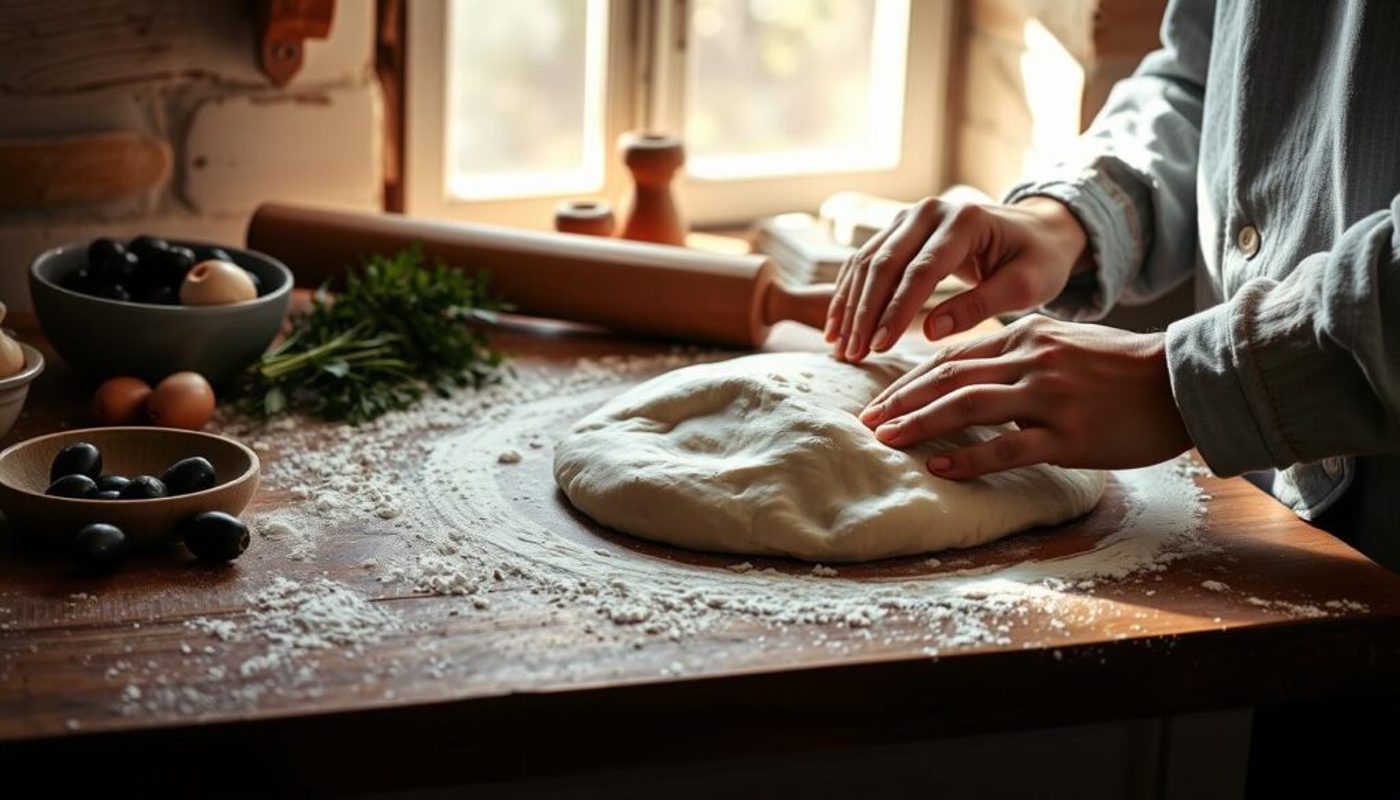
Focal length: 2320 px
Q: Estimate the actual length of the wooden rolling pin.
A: 1.4 feet
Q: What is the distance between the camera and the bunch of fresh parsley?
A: 5.3 feet
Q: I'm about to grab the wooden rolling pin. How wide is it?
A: 0.2 feet
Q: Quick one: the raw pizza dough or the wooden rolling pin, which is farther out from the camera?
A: The wooden rolling pin
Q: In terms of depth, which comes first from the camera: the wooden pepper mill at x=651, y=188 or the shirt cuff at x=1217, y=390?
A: The shirt cuff
